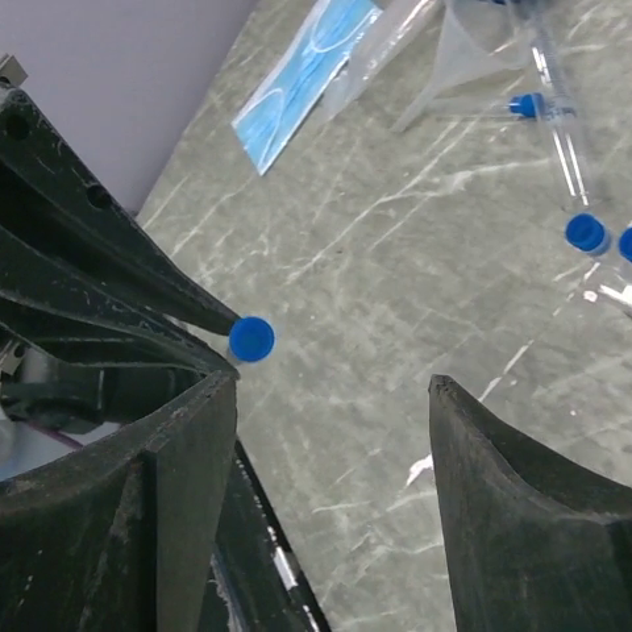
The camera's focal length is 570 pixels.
If the blue mask and the blue-capped test tube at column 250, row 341 were slid sideways until both sat on one line of sight from the camera, which would be hidden behind the other, the blue mask or the blue-capped test tube?
1) the blue mask
2) the blue-capped test tube
Answer: 1
In a NumPy image array indexed as img[row, col] with row 0 at the top, is the row index of the blue-capped test tube larger than that of the blue mask?
1) yes
2) no
Answer: 1
If this photo were converted to a disparity image with closer points shown lighter, which would be lighter, the blue mask or the blue-capped test tube?
1) the blue mask
2) the blue-capped test tube
Answer: 2
